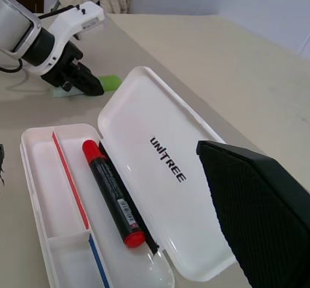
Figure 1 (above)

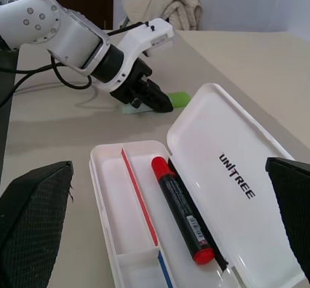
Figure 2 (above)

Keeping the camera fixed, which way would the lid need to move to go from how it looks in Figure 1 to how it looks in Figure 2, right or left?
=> right
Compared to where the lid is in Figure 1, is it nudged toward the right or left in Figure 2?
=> right
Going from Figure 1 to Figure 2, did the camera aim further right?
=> no
